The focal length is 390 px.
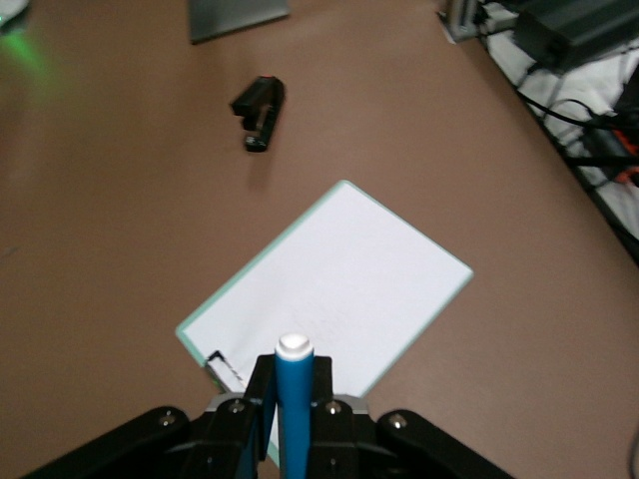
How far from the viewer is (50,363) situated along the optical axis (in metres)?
0.492

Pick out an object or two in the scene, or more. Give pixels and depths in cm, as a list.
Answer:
- blue marker [296, 400]: 15.1 cm

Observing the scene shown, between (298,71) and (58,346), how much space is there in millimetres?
574

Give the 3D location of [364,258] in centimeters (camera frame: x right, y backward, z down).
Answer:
(5.5, -49.5, 2.3)

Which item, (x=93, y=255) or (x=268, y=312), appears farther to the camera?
(x=93, y=255)

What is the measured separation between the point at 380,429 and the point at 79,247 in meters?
0.606

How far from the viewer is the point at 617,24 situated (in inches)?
22.20

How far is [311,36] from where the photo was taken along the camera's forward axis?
742 mm

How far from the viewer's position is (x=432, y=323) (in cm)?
44.4

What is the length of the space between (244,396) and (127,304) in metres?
0.456

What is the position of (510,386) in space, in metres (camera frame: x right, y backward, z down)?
(0.197, -0.400, 0.152)

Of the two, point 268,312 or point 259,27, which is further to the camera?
point 259,27

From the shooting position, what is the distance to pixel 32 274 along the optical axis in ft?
1.858

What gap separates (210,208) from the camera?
1.889 ft

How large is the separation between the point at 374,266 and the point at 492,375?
0.584 ft

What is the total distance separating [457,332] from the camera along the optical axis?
17.10 inches

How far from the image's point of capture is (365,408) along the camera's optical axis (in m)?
0.132

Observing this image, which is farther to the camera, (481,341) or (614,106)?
(614,106)
